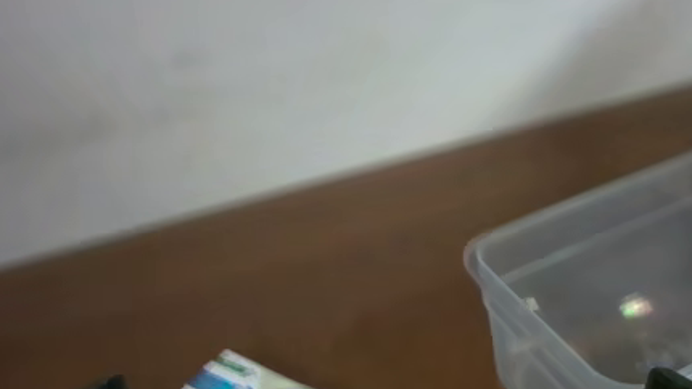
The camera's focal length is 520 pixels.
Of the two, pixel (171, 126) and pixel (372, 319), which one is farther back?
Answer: Pixel (171, 126).
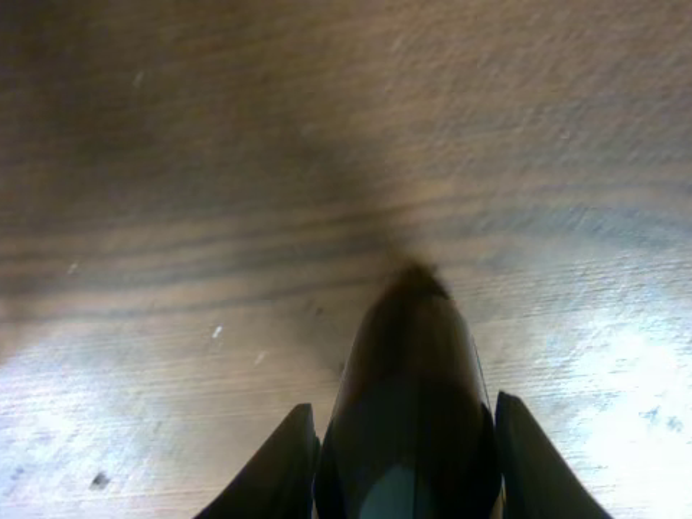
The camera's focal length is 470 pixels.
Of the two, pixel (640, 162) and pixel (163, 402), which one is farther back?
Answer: Pixel (163, 402).
